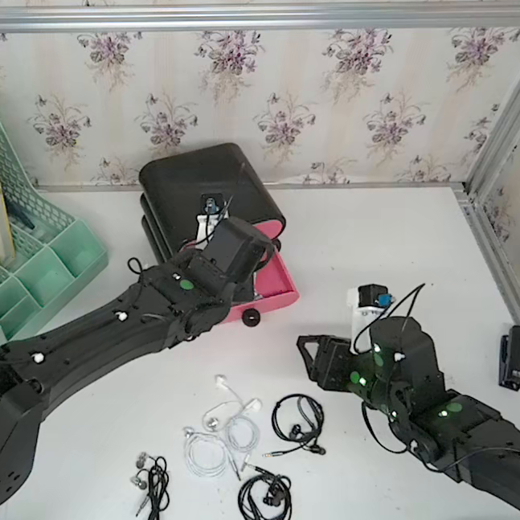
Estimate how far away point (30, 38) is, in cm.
101.7
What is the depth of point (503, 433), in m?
0.584
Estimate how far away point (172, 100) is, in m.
1.121
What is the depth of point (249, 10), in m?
0.982
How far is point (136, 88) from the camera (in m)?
1.098
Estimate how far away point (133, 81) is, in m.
1.087
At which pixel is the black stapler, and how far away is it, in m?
(513, 346), 0.956 m
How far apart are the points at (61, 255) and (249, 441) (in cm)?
45.0
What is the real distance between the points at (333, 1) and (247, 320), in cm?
54.5
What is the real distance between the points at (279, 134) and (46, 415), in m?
0.831
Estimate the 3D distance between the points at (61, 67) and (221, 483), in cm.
75.0
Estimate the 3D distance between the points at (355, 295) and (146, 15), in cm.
57.0
